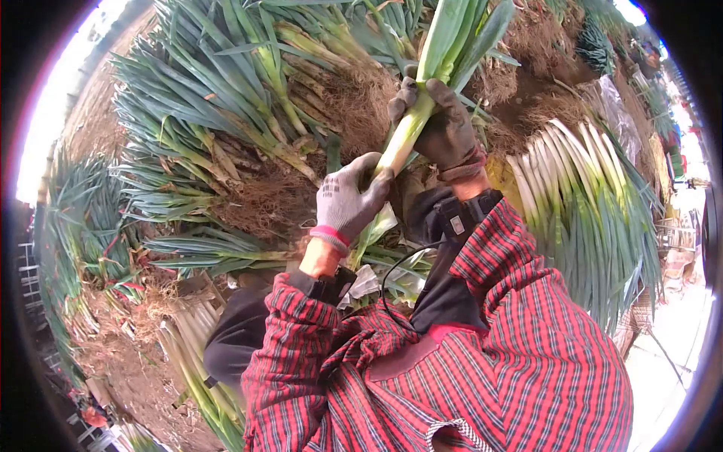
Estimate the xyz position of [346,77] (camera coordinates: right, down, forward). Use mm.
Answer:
(-62, -434, 507)

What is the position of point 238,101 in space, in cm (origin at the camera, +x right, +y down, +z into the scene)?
(-37.3, -39.4, 49.1)

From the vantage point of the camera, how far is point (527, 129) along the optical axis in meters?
0.698

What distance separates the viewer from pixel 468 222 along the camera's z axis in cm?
30.1

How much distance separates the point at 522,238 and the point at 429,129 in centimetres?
19.9

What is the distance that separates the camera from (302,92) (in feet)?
1.871

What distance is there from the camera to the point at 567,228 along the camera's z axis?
2.137ft

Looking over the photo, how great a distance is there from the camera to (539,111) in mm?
631

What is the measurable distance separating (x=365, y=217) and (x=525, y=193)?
2.512 feet

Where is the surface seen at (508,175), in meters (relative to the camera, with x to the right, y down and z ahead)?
(0.552, -0.260, 0.778)

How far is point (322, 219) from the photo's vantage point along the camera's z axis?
29.4 centimetres

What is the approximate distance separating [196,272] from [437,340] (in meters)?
0.985

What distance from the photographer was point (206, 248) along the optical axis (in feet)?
2.418

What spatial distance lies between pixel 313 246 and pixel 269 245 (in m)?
0.536

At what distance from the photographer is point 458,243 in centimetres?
30.9

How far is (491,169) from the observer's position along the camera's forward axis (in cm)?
78.4

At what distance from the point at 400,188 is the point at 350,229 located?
1.818ft
